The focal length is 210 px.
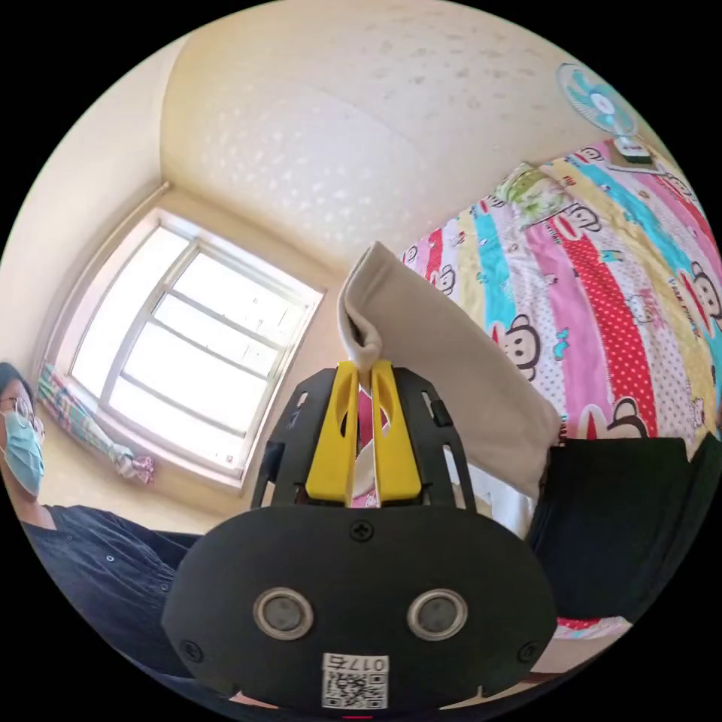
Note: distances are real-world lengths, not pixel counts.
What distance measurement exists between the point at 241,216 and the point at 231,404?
5.783 feet

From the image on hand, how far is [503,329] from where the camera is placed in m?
0.511

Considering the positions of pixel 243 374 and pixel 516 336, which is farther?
pixel 243 374

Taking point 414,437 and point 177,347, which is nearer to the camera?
point 414,437

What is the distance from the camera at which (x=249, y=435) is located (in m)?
1.495

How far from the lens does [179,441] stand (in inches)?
50.64

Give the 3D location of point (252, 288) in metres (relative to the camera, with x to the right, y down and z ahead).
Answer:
(-1.019, -0.776, 1.759)

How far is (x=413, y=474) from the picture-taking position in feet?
0.209

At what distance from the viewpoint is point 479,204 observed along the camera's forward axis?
806 millimetres

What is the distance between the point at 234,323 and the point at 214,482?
1.343 metres

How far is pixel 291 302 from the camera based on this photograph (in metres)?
1.901

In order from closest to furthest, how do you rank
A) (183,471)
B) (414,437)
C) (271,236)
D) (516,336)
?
1. (414,437)
2. (516,336)
3. (183,471)
4. (271,236)

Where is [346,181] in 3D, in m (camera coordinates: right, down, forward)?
(-0.081, -1.213, 1.025)

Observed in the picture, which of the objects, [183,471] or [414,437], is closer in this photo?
[414,437]

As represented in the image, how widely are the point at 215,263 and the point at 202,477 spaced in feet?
6.382

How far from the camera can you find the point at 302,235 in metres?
1.571

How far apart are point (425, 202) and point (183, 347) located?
2119mm

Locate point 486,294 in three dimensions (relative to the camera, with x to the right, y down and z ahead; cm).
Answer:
(44.1, -25.9, 61.4)

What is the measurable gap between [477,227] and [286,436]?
45.74 inches

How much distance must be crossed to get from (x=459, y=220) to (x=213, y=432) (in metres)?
2.285

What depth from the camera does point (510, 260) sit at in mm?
567

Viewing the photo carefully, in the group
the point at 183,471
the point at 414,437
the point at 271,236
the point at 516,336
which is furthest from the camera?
the point at 271,236

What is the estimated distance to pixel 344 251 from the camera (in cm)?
162.1
